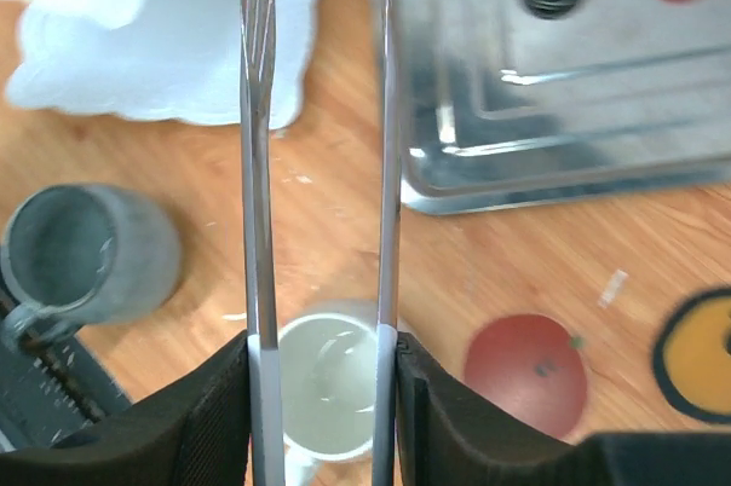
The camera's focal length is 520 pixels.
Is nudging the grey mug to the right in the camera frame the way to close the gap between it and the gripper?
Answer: yes
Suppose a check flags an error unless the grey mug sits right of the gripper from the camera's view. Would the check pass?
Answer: no
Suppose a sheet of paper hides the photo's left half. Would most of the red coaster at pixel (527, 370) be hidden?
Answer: no
